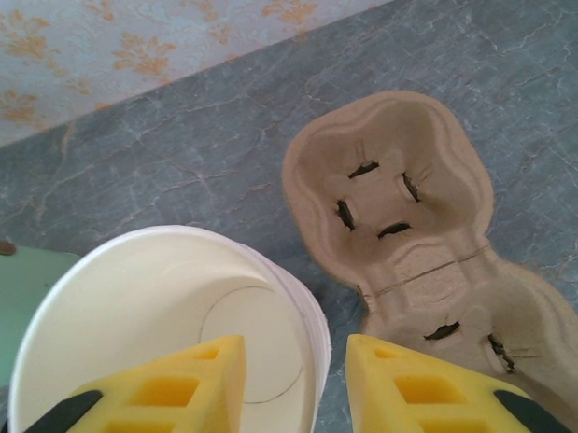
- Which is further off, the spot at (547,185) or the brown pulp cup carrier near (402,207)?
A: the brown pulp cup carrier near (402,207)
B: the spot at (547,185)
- B
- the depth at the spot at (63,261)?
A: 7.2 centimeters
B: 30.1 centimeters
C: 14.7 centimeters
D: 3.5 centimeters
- B
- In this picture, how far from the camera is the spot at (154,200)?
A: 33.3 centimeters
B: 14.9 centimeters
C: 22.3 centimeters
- A
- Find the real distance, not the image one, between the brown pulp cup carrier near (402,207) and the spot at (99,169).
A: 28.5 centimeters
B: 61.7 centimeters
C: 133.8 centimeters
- A
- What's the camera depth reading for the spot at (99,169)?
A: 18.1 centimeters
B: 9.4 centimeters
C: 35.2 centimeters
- C
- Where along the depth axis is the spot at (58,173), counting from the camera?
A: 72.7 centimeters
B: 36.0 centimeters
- B
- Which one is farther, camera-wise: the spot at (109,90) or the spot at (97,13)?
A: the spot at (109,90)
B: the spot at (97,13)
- A
